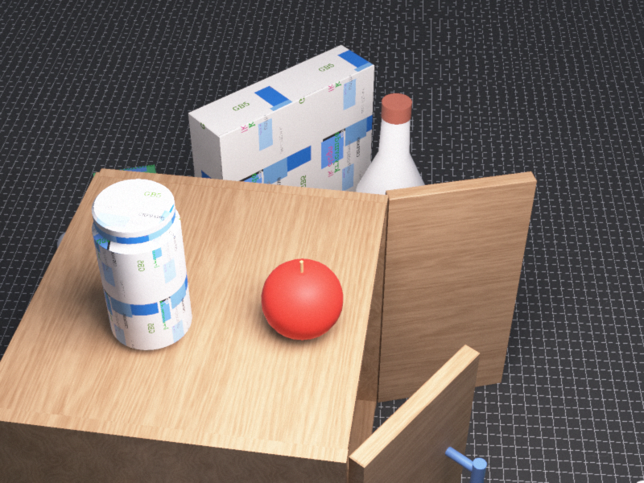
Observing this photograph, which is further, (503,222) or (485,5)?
(485,5)

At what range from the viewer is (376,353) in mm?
1054

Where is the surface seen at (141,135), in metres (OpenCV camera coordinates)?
(-0.262, -0.153, 1.485)

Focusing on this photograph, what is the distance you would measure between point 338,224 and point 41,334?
268mm

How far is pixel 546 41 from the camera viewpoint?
1.68m

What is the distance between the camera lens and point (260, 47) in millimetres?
1666

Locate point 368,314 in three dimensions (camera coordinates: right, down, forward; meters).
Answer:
(0.037, 0.058, 0.816)

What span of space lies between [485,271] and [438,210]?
0.342 ft

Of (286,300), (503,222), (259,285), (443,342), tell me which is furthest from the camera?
(443,342)

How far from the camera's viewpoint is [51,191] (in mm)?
1391

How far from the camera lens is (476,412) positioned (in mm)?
1108

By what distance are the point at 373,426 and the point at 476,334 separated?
148 mm

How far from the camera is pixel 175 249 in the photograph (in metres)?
0.74

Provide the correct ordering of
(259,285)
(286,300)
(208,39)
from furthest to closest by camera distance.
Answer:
1. (208,39)
2. (259,285)
3. (286,300)

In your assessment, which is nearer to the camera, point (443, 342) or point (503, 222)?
point (503, 222)

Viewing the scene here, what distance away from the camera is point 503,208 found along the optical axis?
3.149ft

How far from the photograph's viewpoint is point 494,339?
3.555ft

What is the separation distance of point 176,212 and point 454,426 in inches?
11.01

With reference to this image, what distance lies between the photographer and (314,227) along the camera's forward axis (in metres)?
0.90

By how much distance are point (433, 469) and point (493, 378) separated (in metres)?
0.32

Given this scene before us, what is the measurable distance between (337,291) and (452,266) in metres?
0.25

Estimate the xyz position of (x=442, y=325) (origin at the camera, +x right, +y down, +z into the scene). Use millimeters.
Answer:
(123, 86, 1052)
